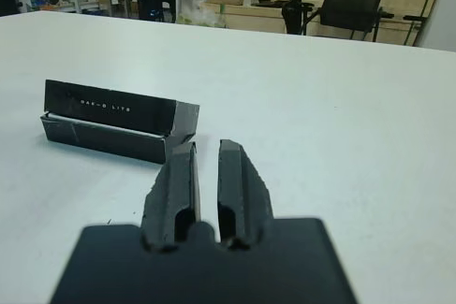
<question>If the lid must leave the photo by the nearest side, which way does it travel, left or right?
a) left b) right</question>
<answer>a</answer>
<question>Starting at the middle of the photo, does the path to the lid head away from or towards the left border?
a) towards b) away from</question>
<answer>a</answer>
